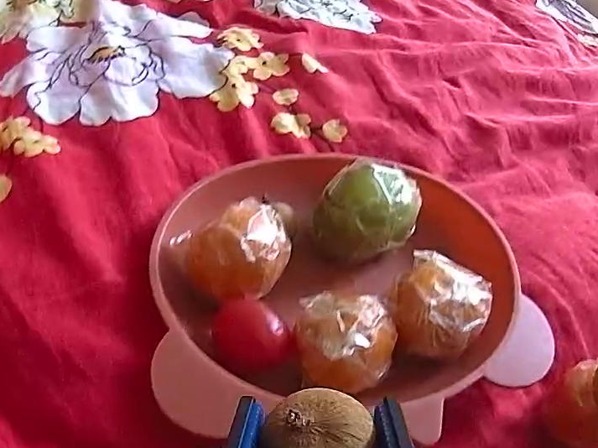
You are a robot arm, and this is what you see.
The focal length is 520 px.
Prompt: If someone said the brown fruit seen at column 318, row 442 is nearer the camera than the red tomato seen at column 253, row 340, would they be wrong or right?
Response: right

Prompt: Which way does the red tomato seen at column 253, row 340 slide in the picture if it's pulled toward the plastic-wrapped green fruit seen at column 365, row 215, left or right?
Response: right

Prompt: If the arm adds an item to the right end of the row formed by the plastic-wrapped green fruit seen at column 365, row 215 and the red tomato seen at column 253, row 340, which one does it go next to, the red tomato seen at column 253, row 340 or the plastic-wrapped green fruit seen at column 365, row 215?
Response: the plastic-wrapped green fruit

Prompt: Measuring sideways from the bowl seen at column 197, row 393, which edge of the frame, right or left, could a ruler reach only in the longest distance?
Response: right

Prompt: Calling sorted(objects, key=lambda o: o.y) on pixel coordinates with y pointing down, which is last, the red tomato seen at column 253, row 340 or the plastic-wrapped green fruit seen at column 365, row 215?
Response: the red tomato

